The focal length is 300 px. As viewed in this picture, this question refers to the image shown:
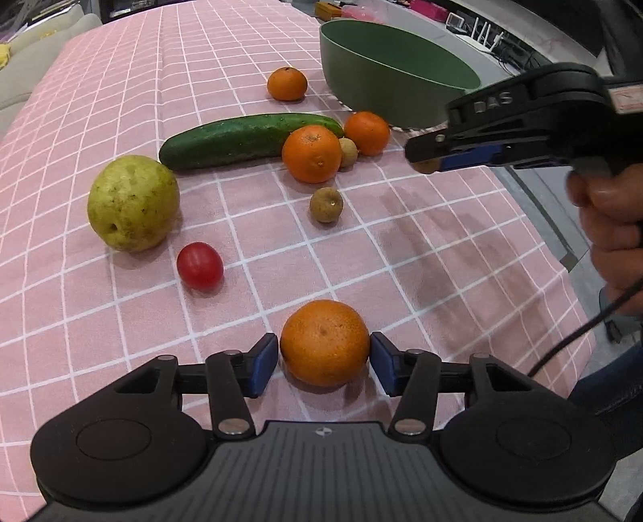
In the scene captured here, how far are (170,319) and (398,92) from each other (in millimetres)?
267

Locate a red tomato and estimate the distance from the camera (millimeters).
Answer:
[199,266], 166 millimeters

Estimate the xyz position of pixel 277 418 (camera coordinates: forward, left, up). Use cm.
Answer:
(15.3, 2.7, -8.4)

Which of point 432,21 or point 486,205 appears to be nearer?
point 486,205

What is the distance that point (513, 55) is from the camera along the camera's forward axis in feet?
3.589

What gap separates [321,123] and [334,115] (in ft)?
0.258

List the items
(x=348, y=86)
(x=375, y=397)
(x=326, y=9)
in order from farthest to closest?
1. (x=326, y=9)
2. (x=348, y=86)
3. (x=375, y=397)

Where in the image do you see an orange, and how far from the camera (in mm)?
(325, 342), 134 mm

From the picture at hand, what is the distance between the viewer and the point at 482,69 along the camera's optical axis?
1.143 meters

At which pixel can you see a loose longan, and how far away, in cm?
(326, 205), 20.8 cm

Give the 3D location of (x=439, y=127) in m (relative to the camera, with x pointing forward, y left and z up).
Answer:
(0.334, -0.146, 0.180)

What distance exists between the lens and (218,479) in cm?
4.3

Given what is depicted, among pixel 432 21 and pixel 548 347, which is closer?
pixel 548 347

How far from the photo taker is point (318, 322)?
0.139 metres

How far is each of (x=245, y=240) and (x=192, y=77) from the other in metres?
0.276

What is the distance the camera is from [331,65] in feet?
0.847

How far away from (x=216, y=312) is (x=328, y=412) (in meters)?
0.090

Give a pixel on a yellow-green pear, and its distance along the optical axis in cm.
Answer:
[133, 203], 14.4 cm

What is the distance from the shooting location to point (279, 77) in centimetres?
27.5

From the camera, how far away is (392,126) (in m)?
0.309

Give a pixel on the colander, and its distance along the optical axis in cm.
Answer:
(386, 80), 23.4 cm

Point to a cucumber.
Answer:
(245, 139)

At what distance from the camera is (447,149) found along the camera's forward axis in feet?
0.531
